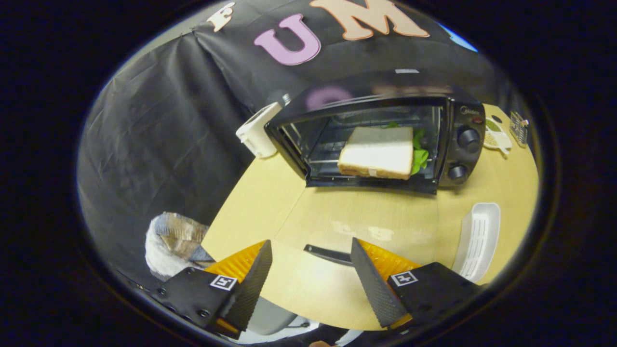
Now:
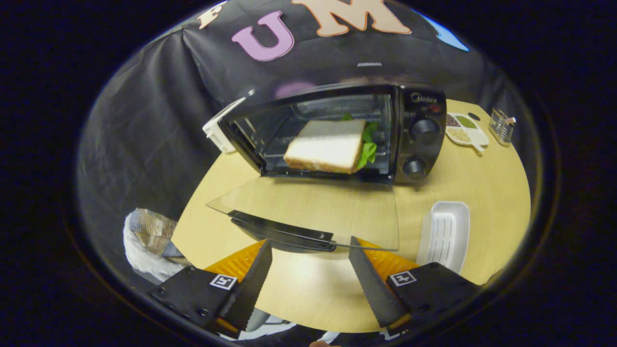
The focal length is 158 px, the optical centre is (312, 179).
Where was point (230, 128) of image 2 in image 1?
[277, 133]
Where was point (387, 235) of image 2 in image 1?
[432, 238]
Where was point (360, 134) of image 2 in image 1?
[411, 141]
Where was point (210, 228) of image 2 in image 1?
[248, 234]
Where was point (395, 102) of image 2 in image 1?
[446, 113]
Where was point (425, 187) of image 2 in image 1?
[463, 190]
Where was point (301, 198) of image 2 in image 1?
[348, 204]
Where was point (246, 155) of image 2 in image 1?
[291, 161]
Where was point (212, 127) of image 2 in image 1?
[248, 132]
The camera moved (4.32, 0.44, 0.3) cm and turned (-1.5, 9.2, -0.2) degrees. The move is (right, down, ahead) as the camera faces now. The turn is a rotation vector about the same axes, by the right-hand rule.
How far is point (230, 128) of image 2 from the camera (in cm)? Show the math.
Match in image 1: (277, 133)
Lens distortion: too large to triangulate
Estimated depth ≈ 23.2 cm
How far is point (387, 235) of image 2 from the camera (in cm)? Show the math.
Match in image 1: (432, 238)
Lens distortion: too large to triangulate
Estimated depth ≈ 20.3 cm
